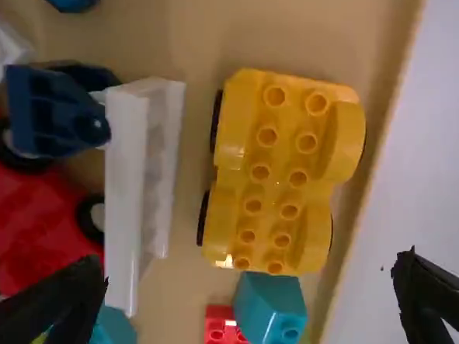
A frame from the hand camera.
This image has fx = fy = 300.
**Question:** What horizontal direction, left or right, takes the blue block at [269, 305] to the white block at [144, 109] in this picture?
A: right B: left
**Answer:** B: left

**Question:** From the orange-yellow block at [292, 130] to the blue block at [269, 305]: what is the 3D move in camera-relative left/right, up/down and forward/back?
A: 0.7cm to the left, 8.7cm up and 3.4cm forward B: 0.7cm to the left, 8.7cm down and 3.4cm forward
**Answer:** B: 0.7cm to the left, 8.7cm down and 3.4cm forward

**Question:** Compared to the blue block at [269, 305], which way vertically is the white block at [144, 109] in the image, down or up?
A: down B: up
**Answer:** B: up

**Question:** Is the blue block at [269, 305] closer to the camera than the white block at [144, 109]? Pick closer if so, farther if not.
A: farther B: closer
**Answer:** A: farther

